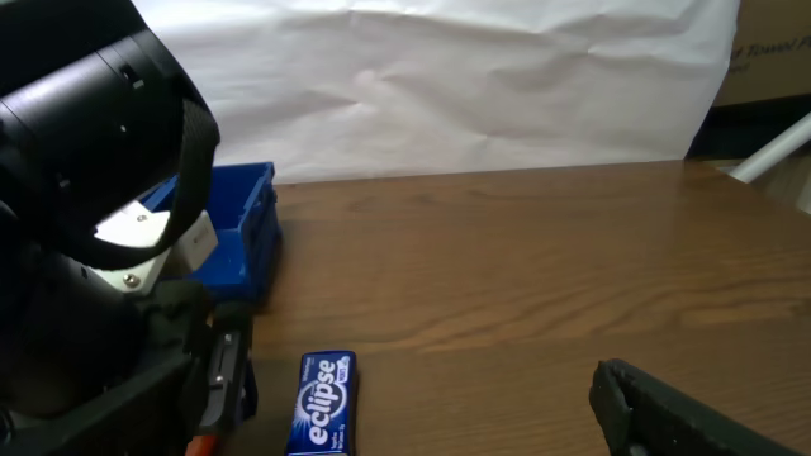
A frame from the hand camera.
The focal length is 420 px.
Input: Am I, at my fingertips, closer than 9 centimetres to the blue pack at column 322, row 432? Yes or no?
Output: no
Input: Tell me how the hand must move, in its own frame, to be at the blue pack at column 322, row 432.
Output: left by 5.0 centimetres; down by 14.8 centimetres; forward by 8.6 centimetres
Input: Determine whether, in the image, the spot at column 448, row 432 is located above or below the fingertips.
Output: below
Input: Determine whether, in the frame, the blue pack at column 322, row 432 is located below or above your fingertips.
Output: below
